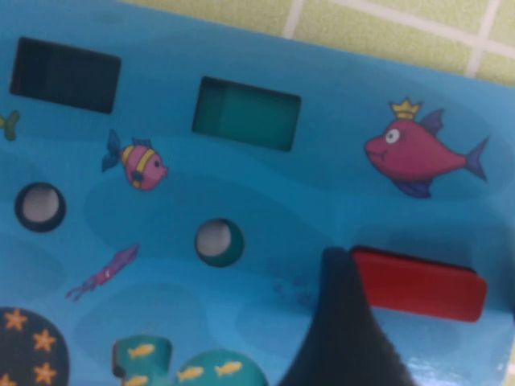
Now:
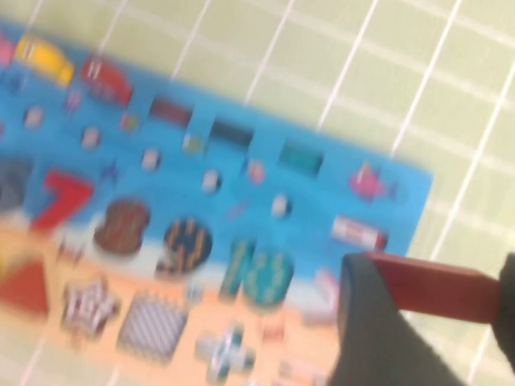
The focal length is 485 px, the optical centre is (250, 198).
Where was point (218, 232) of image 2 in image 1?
[75, 329]
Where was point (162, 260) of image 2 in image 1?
out of view
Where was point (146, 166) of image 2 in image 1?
out of view
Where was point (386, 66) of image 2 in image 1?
out of view
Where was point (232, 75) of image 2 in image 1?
out of view
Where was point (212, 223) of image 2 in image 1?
[58, 313]
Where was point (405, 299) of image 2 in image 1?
moved
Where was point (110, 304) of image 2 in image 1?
out of view
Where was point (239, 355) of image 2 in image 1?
out of view
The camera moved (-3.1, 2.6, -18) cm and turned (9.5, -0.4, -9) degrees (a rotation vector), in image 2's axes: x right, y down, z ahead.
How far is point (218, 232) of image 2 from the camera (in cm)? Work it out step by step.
Same point in image 1: (75, 329)
Lens distortion: small
Without the rotation = (75, 329) rotated by (-9.5, 0.4, 9) degrees = (43, 388)
Parallax in x = 43 - 218 = -175 px
Pixels from centre = 43 - 250 = -207 px
Depth = (focal length * move right - pixels from centre * move ahead) / parallax = (485 * (-3.1) - (-207) * (-18)) / (-175) = (-1503.5 - 3726) / (-175) = -5229.5 / (-175) = 29.9 cm
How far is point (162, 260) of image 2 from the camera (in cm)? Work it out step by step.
Same point in image 1: out of view, so can't triangulate
Depth by eye ~ 30.0 cm
